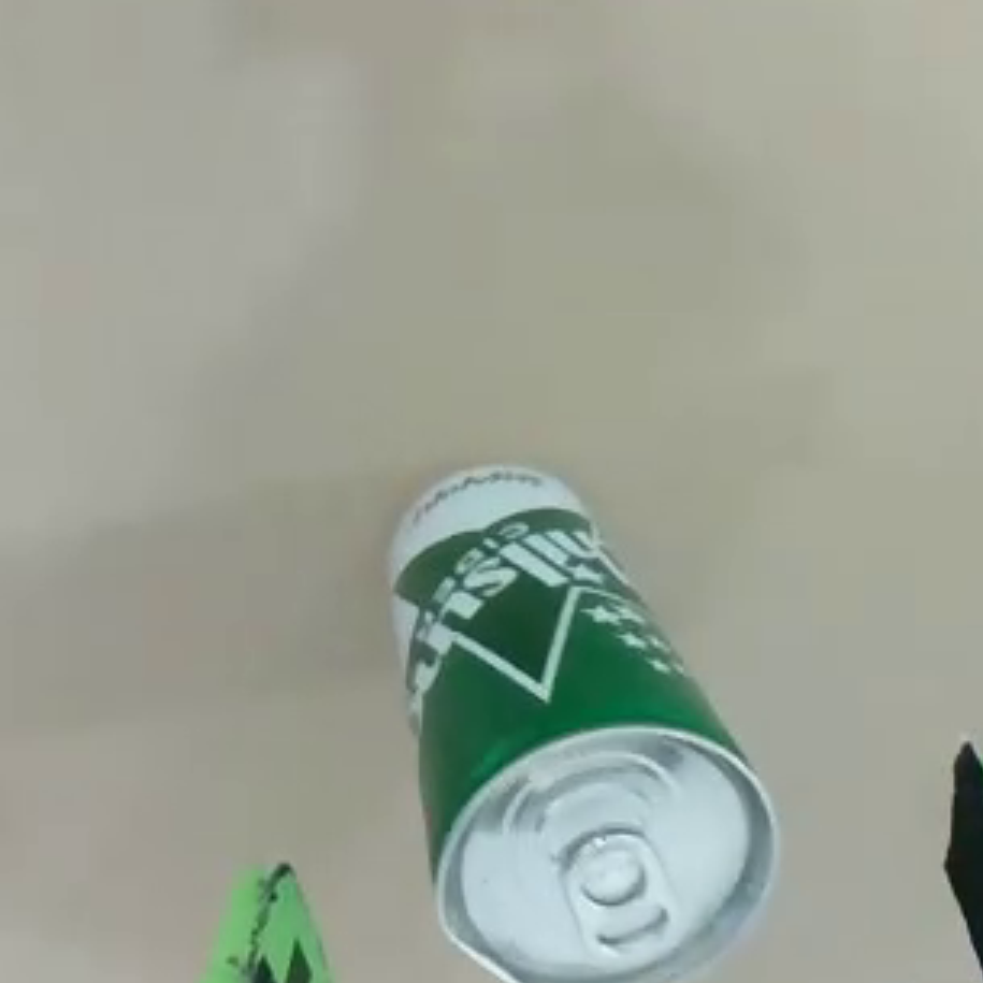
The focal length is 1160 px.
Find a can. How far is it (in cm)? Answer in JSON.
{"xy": [568, 739], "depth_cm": 15.8}
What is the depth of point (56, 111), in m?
0.23
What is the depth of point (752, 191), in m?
0.27
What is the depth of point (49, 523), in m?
0.26
